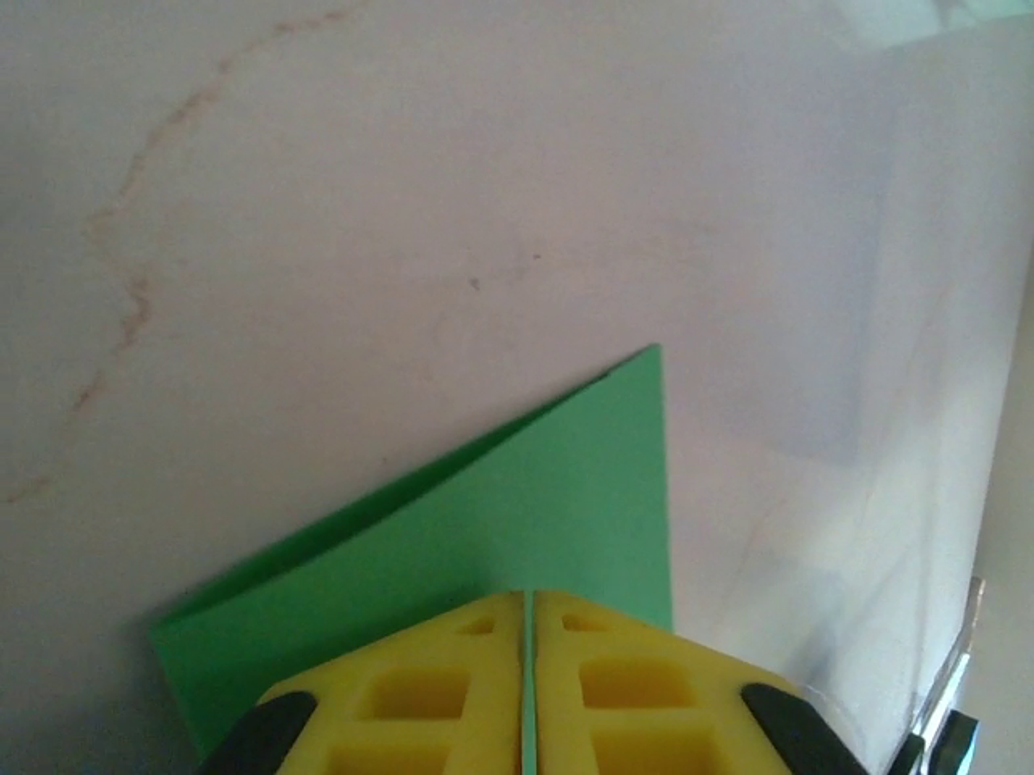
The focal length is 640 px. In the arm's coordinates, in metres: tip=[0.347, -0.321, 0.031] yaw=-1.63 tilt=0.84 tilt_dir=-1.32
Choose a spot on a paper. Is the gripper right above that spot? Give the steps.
Paper: pixel (487, 535)
Spot straight below the gripper: (476, 595)
Gap right in the image ≈ 0.002 m
Gap up in the image ≈ 0.009 m
Image right, in the arm's axes = (cos(yaw), sin(yaw)) = (cos(-1.63), sin(-1.63)) = (-0.059, -0.998)
Image up, in the arm's axes = (-sin(yaw), cos(yaw)) = (0.998, -0.059)
Move = gap right × image right + gap up × image up = 0.002 × (-0.059, -0.998) + 0.009 × (0.998, -0.059) = (0.009, -0.003) m
Goal = tip + move = (0.347, -0.321) + (0.009, -0.003) = (0.356, -0.324) m
Length of the move = √(0.009² + (-0.003)²) = 0.009 m
Lined up (within 0.02 m)? 0.009 < 0.02, so yes
